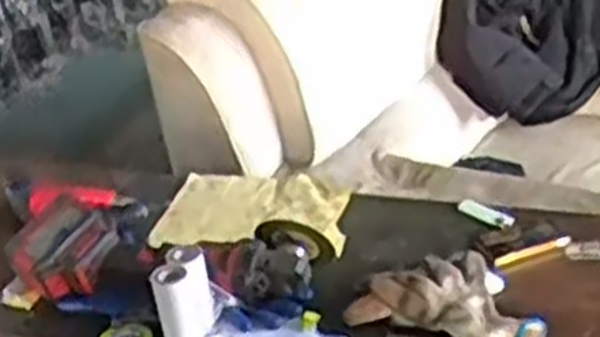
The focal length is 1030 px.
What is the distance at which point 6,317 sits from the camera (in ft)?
4.344

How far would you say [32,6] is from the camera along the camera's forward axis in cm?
280.2

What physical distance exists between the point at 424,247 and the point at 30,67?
1693 mm

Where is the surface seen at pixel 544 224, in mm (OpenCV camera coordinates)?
(306, 70, 1302)

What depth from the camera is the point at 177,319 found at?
3.945 ft

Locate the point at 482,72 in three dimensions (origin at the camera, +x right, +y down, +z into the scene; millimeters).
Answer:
(418, -219, 2401)

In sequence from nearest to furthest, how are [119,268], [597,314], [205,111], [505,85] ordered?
[597,314] < [119,268] < [205,111] < [505,85]

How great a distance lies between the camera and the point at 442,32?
245.9 cm

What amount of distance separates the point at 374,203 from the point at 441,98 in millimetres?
1006

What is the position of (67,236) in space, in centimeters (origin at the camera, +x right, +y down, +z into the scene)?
(-29.6, 8.7, 130.6)

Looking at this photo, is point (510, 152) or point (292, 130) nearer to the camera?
point (292, 130)

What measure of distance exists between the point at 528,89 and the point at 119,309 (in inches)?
51.94

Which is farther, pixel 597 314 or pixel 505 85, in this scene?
pixel 505 85

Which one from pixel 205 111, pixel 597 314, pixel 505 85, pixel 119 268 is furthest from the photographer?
pixel 505 85

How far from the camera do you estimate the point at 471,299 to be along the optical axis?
1.172 m

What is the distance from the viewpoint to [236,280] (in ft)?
4.073

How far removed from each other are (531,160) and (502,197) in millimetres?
568

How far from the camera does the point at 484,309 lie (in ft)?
3.747

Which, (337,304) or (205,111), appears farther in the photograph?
(205,111)

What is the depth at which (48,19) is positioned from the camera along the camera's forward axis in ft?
9.404

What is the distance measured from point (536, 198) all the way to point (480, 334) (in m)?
0.855

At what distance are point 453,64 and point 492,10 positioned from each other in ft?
0.650

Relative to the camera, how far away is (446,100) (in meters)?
2.386
